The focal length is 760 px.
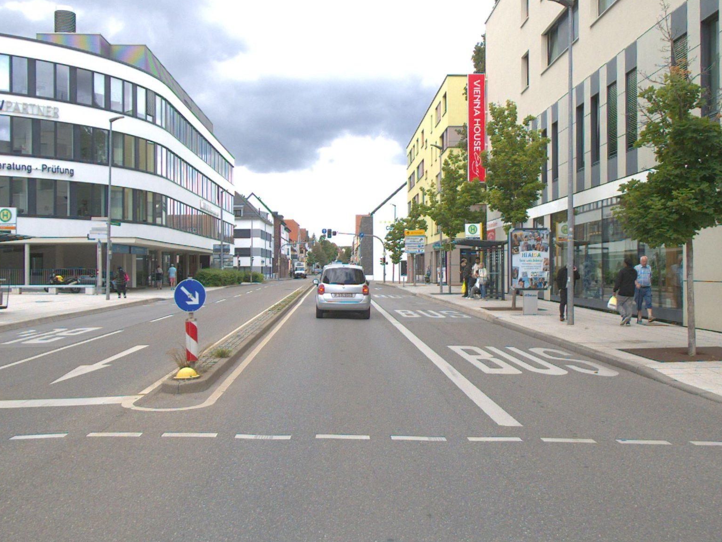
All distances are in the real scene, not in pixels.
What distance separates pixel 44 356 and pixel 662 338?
1219cm

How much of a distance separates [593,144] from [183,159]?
47.1 m

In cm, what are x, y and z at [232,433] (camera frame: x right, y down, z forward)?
(-119, 144, 704)

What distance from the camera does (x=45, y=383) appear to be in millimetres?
10333

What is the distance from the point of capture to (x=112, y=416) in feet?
25.4

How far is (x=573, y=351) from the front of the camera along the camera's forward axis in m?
14.5

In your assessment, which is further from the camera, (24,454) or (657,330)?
(657,330)

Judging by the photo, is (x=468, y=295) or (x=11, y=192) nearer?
(x=468, y=295)

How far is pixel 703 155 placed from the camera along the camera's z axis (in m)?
13.0

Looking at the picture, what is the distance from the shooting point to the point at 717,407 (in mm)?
8818

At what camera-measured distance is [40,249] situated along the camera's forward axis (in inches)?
2172

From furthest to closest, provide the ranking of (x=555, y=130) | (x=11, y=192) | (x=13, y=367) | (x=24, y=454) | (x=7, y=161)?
(x=11, y=192) → (x=7, y=161) → (x=555, y=130) → (x=13, y=367) → (x=24, y=454)

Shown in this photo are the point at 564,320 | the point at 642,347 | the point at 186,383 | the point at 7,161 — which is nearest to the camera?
the point at 186,383

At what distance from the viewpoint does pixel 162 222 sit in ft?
195

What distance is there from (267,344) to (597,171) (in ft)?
49.2

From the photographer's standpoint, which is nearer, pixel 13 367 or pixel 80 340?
pixel 13 367

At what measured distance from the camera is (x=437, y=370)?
37.5 ft

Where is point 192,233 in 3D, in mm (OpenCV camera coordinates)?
(-15657, -3292, 70135)

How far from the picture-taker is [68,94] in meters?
50.2

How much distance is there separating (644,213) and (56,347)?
11.6 m

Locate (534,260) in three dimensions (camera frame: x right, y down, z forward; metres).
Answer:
(5.35, -0.31, 23.30)

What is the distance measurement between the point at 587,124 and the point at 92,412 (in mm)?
22128

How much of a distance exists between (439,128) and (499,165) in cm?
3855
